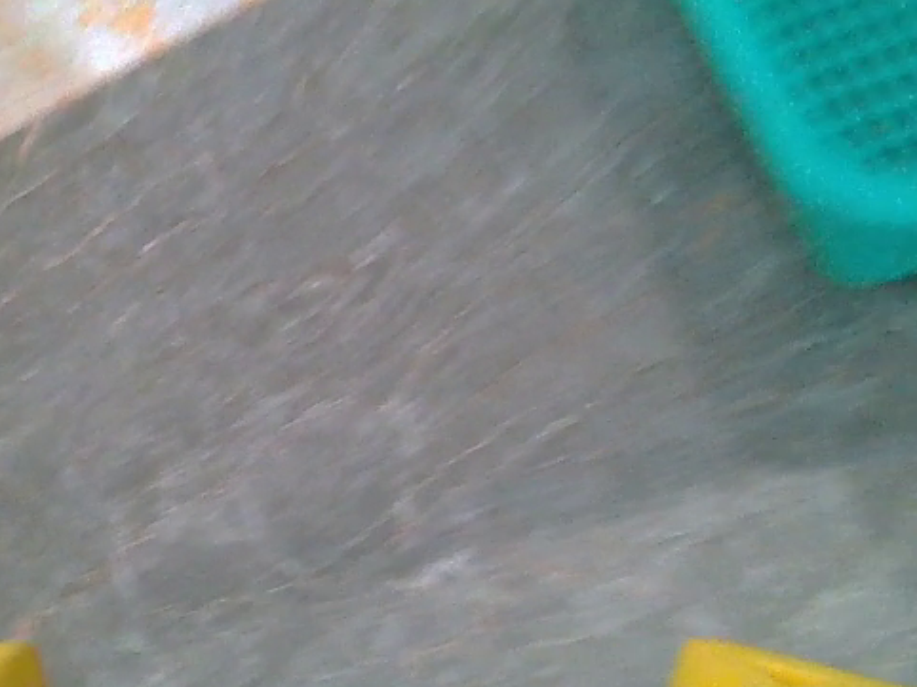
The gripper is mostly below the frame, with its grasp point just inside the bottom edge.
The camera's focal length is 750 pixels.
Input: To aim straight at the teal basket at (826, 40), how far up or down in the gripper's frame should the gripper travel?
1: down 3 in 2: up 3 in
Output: 2: up 3 in
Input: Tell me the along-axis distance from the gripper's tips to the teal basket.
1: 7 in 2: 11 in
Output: 2: 11 in
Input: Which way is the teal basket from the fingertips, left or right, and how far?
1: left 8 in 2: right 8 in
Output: 2: right 8 in
